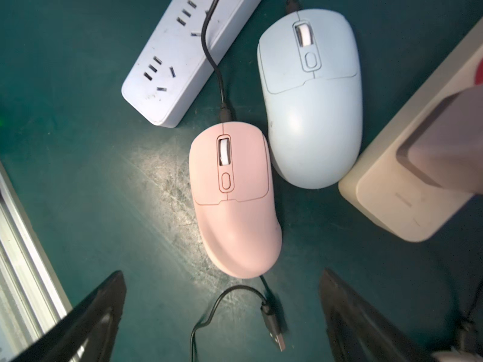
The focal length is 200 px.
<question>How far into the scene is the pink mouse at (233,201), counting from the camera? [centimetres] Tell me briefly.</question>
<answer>Seen from the camera, the pink mouse at (233,201) lies at a depth of 12.8cm.</answer>
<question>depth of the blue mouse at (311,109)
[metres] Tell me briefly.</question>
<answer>Looking through the camera, the blue mouse at (311,109) is about 0.122m away.</answer>
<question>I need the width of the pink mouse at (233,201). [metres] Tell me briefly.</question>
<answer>The estimated width of the pink mouse at (233,201) is 0.053m.</answer>
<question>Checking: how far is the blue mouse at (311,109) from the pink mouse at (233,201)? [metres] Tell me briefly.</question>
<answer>The distance separating the blue mouse at (311,109) and the pink mouse at (233,201) is roughly 0.070m.</answer>
